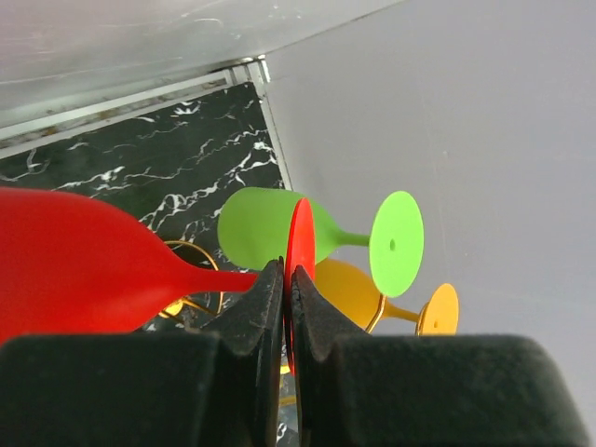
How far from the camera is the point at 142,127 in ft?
1.397

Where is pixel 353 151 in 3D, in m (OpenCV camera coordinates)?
(0.090, -0.108, 0.527)

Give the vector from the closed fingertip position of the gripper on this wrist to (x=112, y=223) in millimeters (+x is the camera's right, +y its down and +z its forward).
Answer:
(-79, -20, 14)

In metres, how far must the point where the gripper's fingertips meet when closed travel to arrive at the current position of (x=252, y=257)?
0.173

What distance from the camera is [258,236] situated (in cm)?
31.1

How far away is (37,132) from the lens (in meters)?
0.363

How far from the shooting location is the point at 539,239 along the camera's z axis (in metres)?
0.425

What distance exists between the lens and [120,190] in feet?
1.362

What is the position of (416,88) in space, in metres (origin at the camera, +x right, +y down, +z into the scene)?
(0.149, -0.164, 0.432)

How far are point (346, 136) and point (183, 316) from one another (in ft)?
1.084

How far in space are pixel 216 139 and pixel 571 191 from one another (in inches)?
16.72

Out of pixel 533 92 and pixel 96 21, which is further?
pixel 533 92

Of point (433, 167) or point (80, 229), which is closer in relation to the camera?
point (80, 229)

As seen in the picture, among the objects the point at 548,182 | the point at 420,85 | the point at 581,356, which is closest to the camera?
the point at 548,182

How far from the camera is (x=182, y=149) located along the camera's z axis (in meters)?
0.465

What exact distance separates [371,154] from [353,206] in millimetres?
95

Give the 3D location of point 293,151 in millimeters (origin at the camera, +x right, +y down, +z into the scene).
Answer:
(4, -122, 598)

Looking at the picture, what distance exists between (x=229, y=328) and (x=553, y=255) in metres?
0.469

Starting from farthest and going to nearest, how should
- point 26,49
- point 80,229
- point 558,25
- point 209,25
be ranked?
1. point 558,25
2. point 209,25
3. point 26,49
4. point 80,229

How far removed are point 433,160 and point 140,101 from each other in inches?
14.62

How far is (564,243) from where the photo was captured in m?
0.410

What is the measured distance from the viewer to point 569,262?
0.416m

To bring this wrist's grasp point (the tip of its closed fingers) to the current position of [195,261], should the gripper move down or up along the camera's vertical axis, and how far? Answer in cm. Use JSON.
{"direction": "down", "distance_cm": 2.7}

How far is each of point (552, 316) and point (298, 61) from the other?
0.477 metres

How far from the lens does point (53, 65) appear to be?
0.735 ft

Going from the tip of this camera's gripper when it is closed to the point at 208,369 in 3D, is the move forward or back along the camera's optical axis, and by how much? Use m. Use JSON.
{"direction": "back", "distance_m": 0.116}

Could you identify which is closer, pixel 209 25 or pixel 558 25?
pixel 209 25
